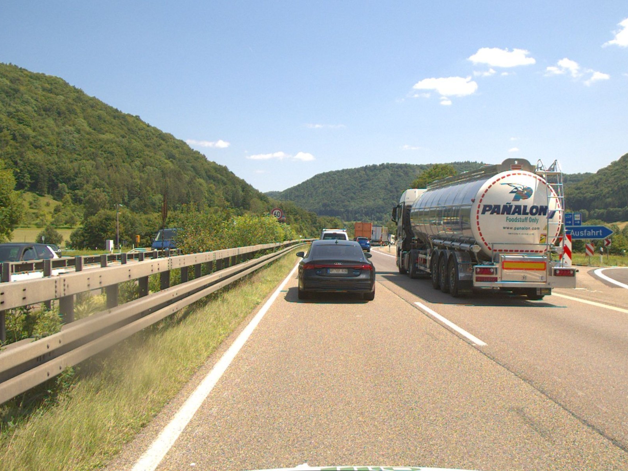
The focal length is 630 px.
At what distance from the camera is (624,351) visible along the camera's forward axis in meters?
8.48

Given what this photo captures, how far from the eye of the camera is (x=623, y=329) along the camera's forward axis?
34.5ft

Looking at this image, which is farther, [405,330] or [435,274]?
[435,274]

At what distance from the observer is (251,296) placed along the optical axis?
14454mm

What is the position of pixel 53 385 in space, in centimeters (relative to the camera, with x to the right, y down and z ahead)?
(-201, 111, 499)

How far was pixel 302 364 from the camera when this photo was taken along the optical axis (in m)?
7.54

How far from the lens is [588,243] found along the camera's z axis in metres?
41.1

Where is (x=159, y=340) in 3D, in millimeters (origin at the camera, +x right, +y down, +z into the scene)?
(-1863, 1207, 7746)

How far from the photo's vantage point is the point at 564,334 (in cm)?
1002

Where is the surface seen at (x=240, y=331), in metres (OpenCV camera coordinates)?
(-1.15, 1.43, 9.98)

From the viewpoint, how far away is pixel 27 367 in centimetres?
449

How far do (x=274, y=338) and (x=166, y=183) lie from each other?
230 inches

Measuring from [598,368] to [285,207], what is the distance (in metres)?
32.2

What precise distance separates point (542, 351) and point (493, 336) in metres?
1.28

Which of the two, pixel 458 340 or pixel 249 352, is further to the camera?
pixel 458 340

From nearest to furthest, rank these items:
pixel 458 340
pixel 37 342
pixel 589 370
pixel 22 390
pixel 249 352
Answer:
1. pixel 22 390
2. pixel 37 342
3. pixel 589 370
4. pixel 249 352
5. pixel 458 340

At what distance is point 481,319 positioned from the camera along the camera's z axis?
11985 mm

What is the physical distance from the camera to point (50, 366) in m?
4.76

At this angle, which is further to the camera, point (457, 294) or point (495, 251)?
point (457, 294)

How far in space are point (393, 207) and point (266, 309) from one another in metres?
16.4

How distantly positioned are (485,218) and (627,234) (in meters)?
36.3

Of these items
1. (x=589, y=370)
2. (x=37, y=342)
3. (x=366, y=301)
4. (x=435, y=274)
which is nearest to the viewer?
(x=37, y=342)

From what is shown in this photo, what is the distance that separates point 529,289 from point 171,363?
12607 mm
